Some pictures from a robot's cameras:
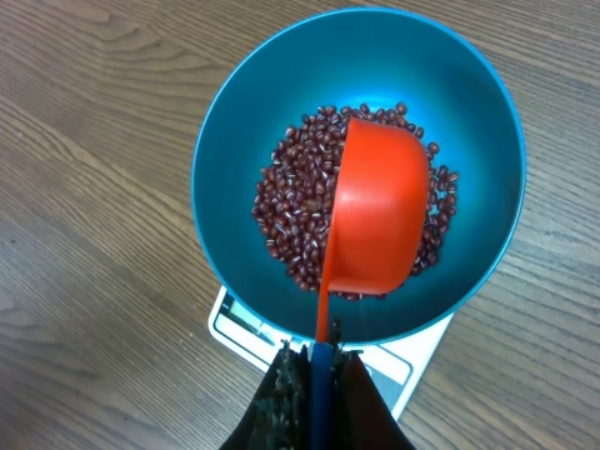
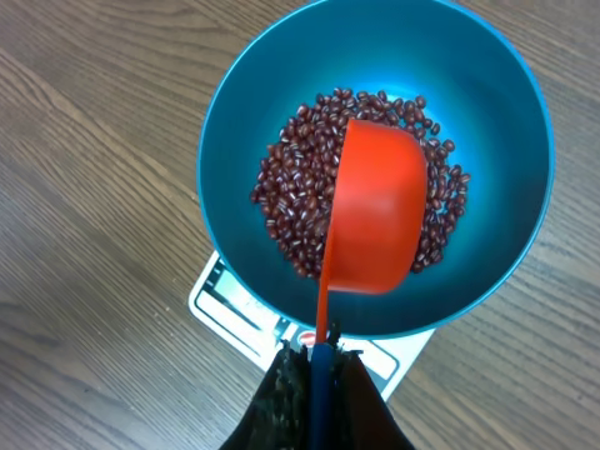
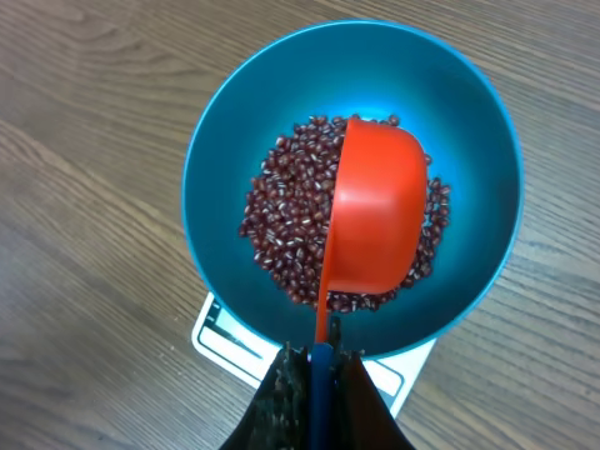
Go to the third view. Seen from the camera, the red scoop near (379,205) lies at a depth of 12 cm.
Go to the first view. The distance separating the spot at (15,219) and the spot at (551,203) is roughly 47 cm.
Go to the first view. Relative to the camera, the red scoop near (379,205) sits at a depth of 12 cm.
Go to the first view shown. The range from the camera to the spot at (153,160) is 36 cm.
